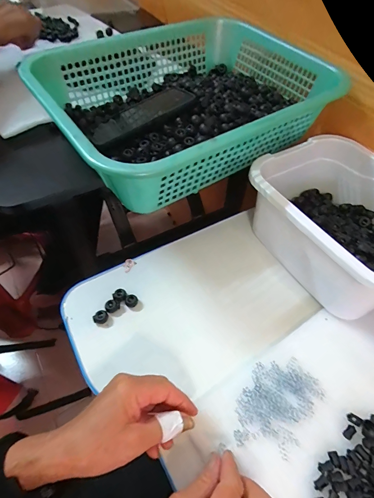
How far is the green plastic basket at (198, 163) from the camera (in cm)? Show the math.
Endpoints: (106, 186), (342, 69)
Physical size ≈ 38.8 cm
Size in pixels = √((342 − 106)² + (186 − 69)²) = 263 px
Focal length ≈ 300 px
Depth = focal length × physical size / size in pixels = 300 × 38.8 / 263 = 44.3 cm
